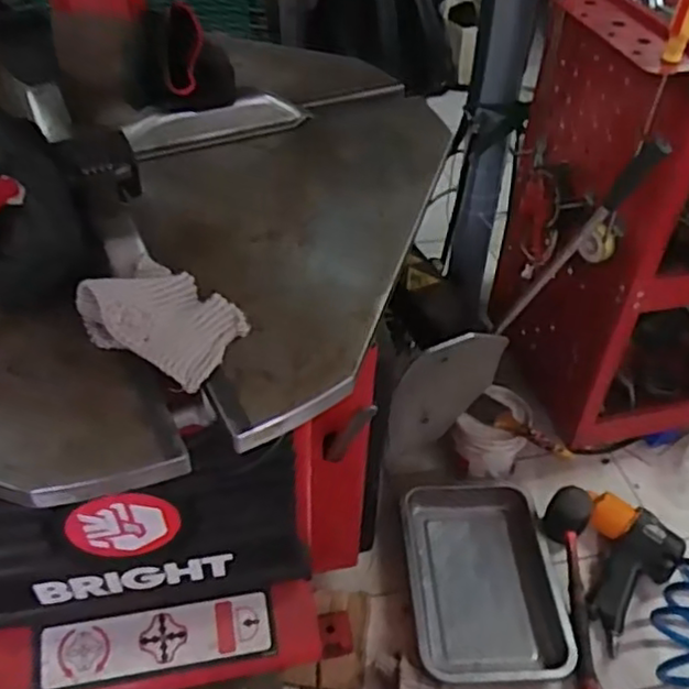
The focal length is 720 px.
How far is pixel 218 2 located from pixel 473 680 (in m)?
1.844

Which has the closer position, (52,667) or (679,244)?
(52,667)

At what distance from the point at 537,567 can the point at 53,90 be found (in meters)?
0.916

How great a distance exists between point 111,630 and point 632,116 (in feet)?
2.842

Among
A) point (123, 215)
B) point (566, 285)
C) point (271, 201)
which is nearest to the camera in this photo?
point (123, 215)

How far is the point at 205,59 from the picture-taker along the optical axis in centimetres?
56.1

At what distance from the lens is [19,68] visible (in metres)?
0.608

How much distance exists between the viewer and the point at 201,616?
0.769 metres

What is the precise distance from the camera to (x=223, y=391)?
40.6 centimetres

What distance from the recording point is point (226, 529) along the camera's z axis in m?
0.699

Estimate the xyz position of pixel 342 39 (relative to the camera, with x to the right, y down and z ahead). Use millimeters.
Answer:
(-5, -871, 2055)

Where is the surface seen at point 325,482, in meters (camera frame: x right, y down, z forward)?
(-0.024, 0.169, 0.881)

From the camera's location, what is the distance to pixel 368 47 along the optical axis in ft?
6.739

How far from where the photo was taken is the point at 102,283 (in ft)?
1.361

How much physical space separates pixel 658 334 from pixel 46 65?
1191 mm

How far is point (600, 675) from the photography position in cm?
100.0

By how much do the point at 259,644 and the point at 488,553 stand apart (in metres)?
0.471

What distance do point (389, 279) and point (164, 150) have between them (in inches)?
9.16

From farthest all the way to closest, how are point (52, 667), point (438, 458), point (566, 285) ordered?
1. point (438, 458)
2. point (566, 285)
3. point (52, 667)

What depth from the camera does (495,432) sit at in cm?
114.8

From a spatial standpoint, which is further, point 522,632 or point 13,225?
point 522,632

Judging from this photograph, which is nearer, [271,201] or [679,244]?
[271,201]

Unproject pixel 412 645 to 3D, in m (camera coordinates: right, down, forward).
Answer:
(0.094, 0.416, 0.996)
